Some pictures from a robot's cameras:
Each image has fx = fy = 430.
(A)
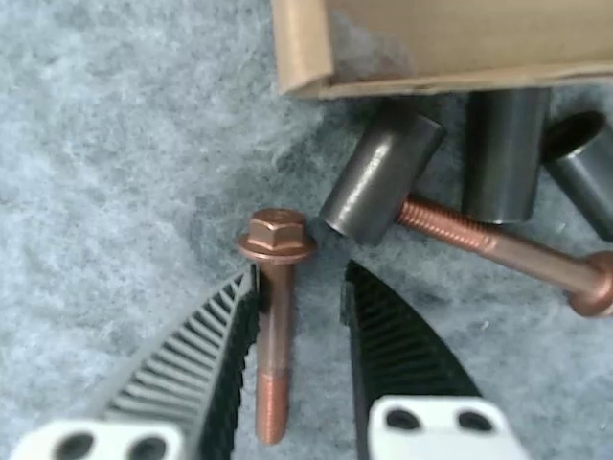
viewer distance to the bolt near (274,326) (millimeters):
119
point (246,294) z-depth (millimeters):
109
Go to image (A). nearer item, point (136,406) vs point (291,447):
point (136,406)
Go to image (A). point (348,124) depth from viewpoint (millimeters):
117
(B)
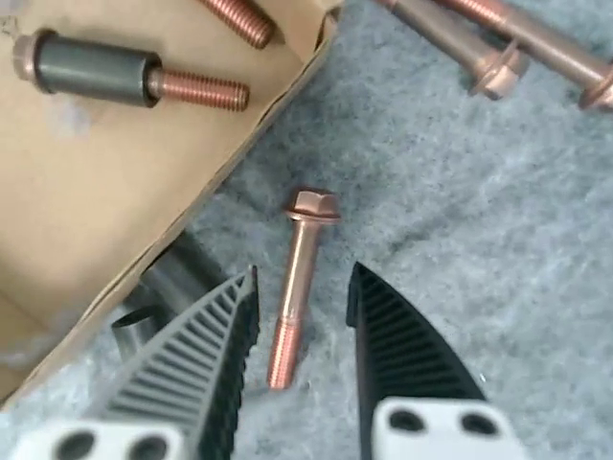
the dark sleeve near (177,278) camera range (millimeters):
147
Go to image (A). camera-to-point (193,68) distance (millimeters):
112
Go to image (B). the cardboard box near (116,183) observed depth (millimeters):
156
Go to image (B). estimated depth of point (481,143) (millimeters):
146
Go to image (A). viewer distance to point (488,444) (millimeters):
70
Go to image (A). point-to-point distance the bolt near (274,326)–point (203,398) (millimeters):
40
